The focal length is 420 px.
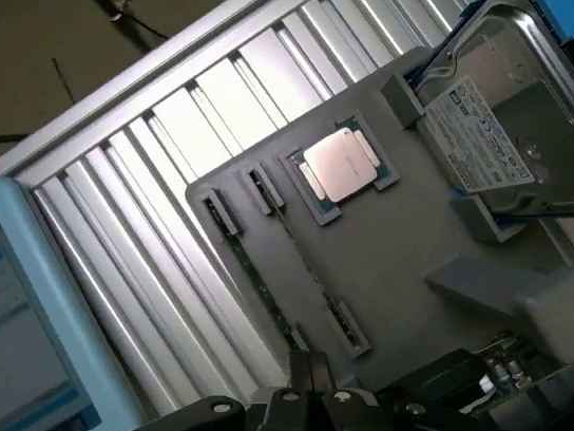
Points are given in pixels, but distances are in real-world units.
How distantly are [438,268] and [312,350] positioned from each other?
106 millimetres

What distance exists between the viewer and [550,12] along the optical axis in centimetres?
14.6

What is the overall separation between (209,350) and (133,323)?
59 mm

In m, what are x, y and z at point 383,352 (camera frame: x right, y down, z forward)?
(0.068, 0.096, 0.295)

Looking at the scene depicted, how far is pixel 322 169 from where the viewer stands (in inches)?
11.23

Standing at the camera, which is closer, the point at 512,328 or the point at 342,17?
the point at 512,328

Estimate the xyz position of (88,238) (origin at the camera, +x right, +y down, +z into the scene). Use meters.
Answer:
(-0.148, 0.017, 0.305)

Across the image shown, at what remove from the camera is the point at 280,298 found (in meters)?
0.30

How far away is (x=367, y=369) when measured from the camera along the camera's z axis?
295 millimetres

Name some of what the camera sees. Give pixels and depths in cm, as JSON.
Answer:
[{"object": "grey holder", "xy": [402, 266], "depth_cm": 29.7}, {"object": "ram", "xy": [260, 281], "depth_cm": 29.3}, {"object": "processor", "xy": [341, 167], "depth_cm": 28.5}]

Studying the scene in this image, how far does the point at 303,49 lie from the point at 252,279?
6.83 inches

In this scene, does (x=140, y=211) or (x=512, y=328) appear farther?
(x=140, y=211)

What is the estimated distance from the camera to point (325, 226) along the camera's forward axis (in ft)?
0.98

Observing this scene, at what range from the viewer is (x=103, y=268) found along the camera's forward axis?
0.30m

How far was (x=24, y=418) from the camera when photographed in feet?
0.89

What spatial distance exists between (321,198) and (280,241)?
4.3 centimetres

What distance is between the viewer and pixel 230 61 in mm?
308

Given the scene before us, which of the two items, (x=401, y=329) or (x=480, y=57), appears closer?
(x=480, y=57)
